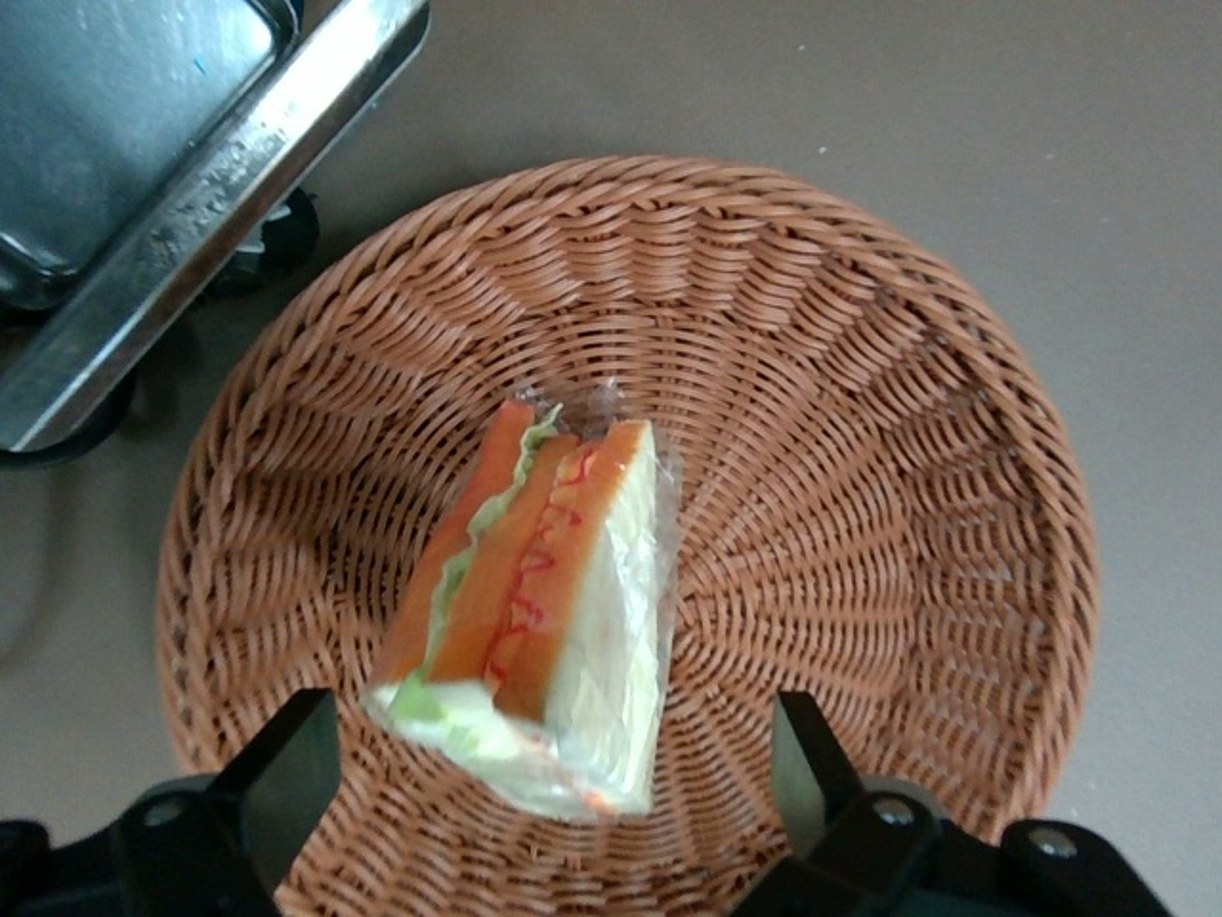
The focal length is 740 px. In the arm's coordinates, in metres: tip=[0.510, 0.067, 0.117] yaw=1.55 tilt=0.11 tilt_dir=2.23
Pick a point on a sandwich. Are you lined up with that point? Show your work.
Sandwich: pixel (543, 602)
Spot straight below the gripper: (561, 705)
Offset right in the picture ≈ -0.003 m
Offset up in the picture ≈ 0.022 m
Picture right, in the arm's axes = (cos(yaw), sin(yaw)) = (cos(1.55), sin(1.55)) = (0.021, 1.000)
Picture up, in the arm's axes = (-sin(yaw), cos(yaw)) = (-1.000, 0.021)
Move = offset right × picture right + offset up × picture up = -0.003 × (0.021, 1.000) + 0.022 × (-1.000, 0.021) = (-0.022, -0.003) m
Goal = tip + move = (0.510, 0.067) + (-0.022, -0.003) = (0.488, 0.064) m
Length of the move = √((-0.022)² + (-0.003)²) = 0.022 m
Lined up (within 0.02 m)? 0.022 ≥ 0.02, so no
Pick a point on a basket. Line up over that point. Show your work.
Basket: pixel (879, 478)
Spot straight below the gripper: (561, 705)
Offset right in the picture ≈ 0.118 m
Offset up in the picture ≈ 0.036 m
Picture right, in the arm's axes = (cos(yaw), sin(yaw)) = (cos(1.55), sin(1.55)) = (0.021, 1.000)
Picture up, in the arm's axes = (-sin(yaw), cos(yaw)) = (-1.000, 0.021)
Move = offset right × picture right + offset up × picture up = 0.118 × (0.021, 1.000) + 0.036 × (-1.000, 0.021) = (-0.034, 0.119) m
Goal = tip + move = (0.510, 0.067) + (-0.034, 0.119) = (0.476, 0.186) m
Length of the move = √((-0.034)² + 0.119²) = 0.124 m
Lined up already (within 0.02 m)? 0.124 ≥ 0.02, so no
